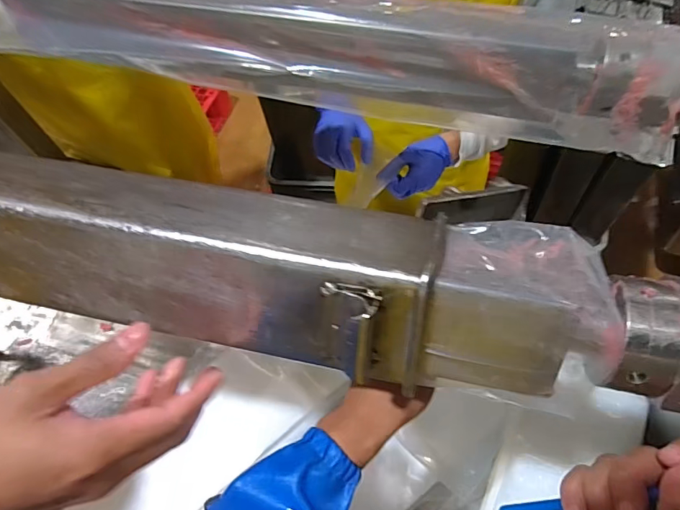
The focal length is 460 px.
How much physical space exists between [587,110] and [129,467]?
473 millimetres

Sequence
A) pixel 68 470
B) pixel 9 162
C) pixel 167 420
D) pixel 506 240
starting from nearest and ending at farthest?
pixel 68 470, pixel 167 420, pixel 506 240, pixel 9 162

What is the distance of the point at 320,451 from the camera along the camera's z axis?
13.52 inches

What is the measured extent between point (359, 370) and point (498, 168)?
109.9 centimetres

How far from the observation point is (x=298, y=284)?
29.3 cm

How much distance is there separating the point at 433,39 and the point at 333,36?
0.097 meters

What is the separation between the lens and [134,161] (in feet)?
3.494

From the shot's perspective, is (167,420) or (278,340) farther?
(278,340)

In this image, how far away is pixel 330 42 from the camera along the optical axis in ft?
1.486

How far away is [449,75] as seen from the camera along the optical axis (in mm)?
449

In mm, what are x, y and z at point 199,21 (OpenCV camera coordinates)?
(-141, -237, 476)

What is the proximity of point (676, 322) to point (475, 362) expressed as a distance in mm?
119

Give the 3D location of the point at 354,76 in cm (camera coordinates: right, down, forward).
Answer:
(1.6, -18.7, 48.3)

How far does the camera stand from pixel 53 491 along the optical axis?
246 mm

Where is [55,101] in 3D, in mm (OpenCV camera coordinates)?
(-550, -298, 926)

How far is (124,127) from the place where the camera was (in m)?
1.011

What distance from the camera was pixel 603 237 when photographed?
1244mm

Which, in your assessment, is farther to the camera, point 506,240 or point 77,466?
point 506,240

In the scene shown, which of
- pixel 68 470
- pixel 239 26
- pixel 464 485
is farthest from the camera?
pixel 464 485

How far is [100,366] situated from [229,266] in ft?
0.303

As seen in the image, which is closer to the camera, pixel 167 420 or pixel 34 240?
pixel 167 420

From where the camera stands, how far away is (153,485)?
74.5cm
